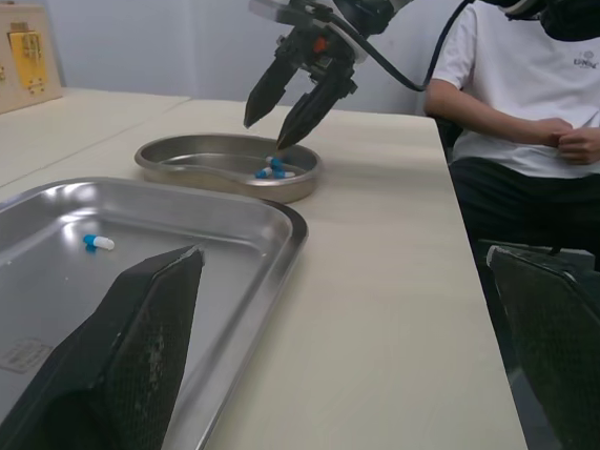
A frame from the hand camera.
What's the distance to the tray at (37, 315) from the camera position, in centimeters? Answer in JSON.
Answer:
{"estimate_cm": 22}
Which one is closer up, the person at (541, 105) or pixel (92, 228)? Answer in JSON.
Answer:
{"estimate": "pixel (92, 228)"}
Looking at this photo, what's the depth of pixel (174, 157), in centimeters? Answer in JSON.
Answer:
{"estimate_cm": 43}
